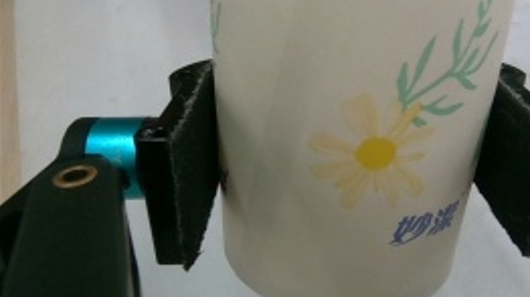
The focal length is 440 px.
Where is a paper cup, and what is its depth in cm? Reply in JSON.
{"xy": [365, 75], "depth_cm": 6.2}
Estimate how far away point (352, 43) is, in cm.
6.1
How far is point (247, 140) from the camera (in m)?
0.072
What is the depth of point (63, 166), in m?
0.066
